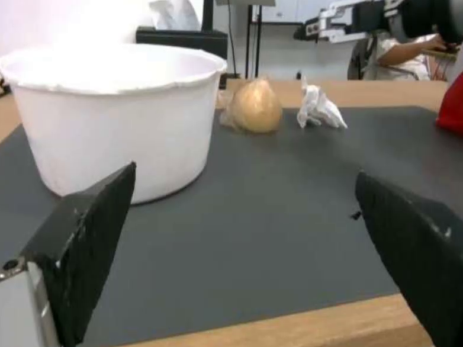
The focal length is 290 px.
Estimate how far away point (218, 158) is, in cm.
38.0
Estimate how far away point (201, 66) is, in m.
0.38
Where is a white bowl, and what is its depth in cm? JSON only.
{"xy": [101, 109], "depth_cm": 23.7}
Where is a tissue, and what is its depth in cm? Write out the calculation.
Location: (178, 13)
Edge pixels: (150, 10), (203, 12)
Size in pixels = sqrt((203 - 150)^2 + (12 - 10)^2) = 53 px
Actual size: about 11.9 cm
Distance from the camera = focal length * actual size / size in pixels = 290 * 11.9 / 53 = 65.1 cm
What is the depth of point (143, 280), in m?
0.21
